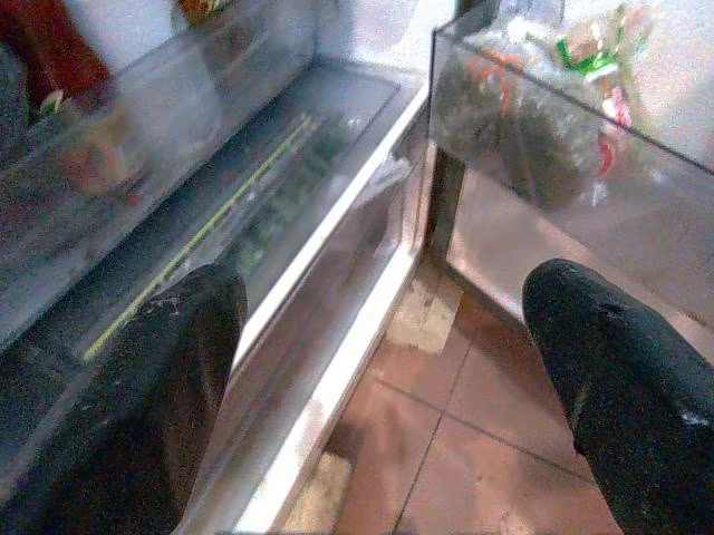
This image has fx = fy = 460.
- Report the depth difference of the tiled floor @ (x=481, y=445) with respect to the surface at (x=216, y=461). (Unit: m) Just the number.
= 0.298
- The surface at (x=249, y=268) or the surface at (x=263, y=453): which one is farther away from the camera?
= surface at (x=263, y=453)
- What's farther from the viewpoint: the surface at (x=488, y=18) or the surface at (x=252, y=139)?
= surface at (x=252, y=139)
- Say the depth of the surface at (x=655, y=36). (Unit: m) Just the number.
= 0.315
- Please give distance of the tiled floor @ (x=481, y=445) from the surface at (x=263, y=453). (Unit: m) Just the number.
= 0.339
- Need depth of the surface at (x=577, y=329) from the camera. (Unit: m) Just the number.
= 0.079
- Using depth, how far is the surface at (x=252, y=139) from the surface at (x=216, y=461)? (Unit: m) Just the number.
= 0.288
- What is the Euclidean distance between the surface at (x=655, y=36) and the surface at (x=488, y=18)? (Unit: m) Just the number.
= 0.124
